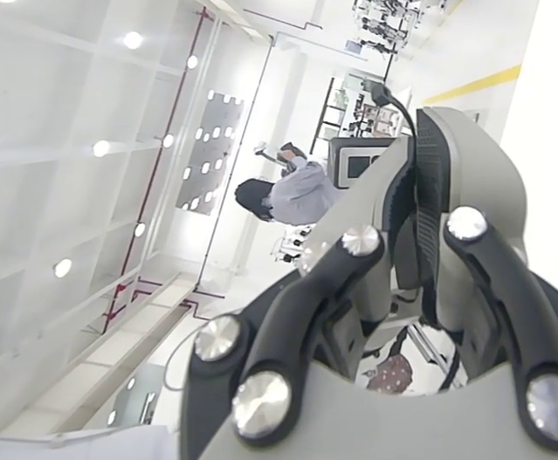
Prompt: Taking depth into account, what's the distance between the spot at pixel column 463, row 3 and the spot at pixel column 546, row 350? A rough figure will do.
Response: 505 cm

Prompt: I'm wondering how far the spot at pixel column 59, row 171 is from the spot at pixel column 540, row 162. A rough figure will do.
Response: 643 cm

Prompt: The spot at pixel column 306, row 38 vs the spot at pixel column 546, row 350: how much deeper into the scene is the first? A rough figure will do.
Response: 685 cm

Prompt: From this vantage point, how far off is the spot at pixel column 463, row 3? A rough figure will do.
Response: 383 cm

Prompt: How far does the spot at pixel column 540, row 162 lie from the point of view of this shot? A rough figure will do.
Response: 46 cm

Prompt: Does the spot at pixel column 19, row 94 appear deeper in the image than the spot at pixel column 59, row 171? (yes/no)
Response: no

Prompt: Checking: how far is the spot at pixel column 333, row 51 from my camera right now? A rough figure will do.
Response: 682 cm

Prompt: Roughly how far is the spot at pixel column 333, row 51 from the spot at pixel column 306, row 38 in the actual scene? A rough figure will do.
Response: 55 cm

